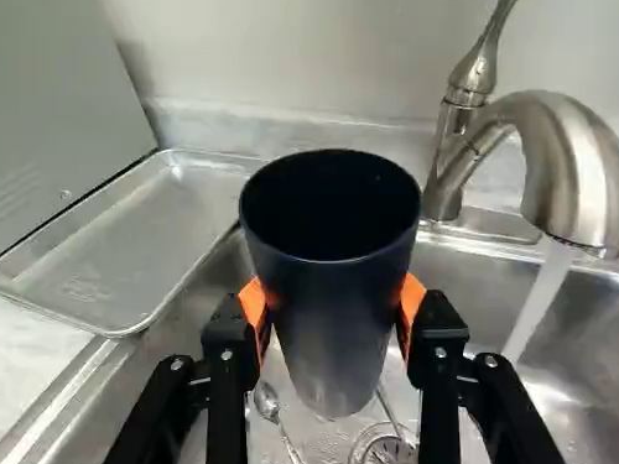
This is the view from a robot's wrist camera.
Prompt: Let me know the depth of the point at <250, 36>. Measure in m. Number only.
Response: 0.425

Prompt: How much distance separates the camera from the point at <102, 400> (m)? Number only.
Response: 0.263

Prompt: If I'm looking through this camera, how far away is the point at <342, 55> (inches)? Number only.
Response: 15.7

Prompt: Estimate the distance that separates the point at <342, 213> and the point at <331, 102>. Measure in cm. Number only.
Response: 33.6

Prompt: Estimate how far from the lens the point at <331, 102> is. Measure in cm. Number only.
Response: 44.7

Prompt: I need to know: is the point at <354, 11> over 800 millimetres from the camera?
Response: No.

